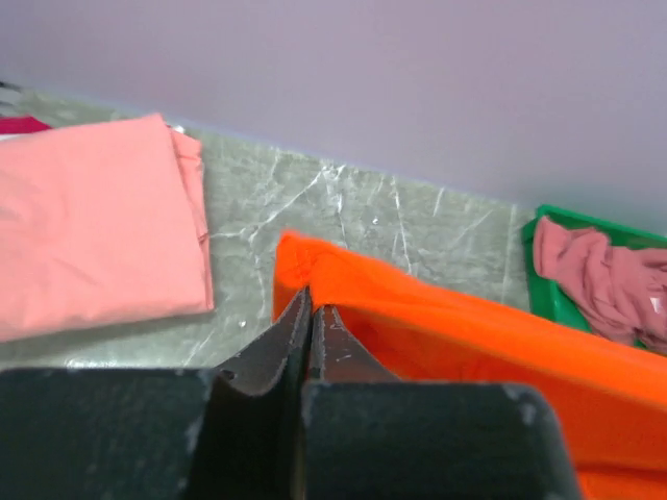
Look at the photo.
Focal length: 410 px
Q1. 500 millimeters — is pixel x=528, y=247 closer than that to the camera? True or false?
A1. False.

Q2. Camera distance of pixel x=225, y=158?
A2. It's roughly 584 millimeters from the lens.

Q3. Pixel x=499, y=142 or pixel x=522, y=77: which one is nearer the camera?
A3. Should be pixel x=522, y=77.

Q4. I'd like the distance from the camera to pixel x=52, y=338.
A4. I'd estimate 438 millimeters.

Q5. Is pixel x=366, y=205 more distant from the camera than 300 millimeters? True or false?
A5. True.

Q6. Pixel x=303, y=201 — depth?
A6. 599 millimeters from the camera.

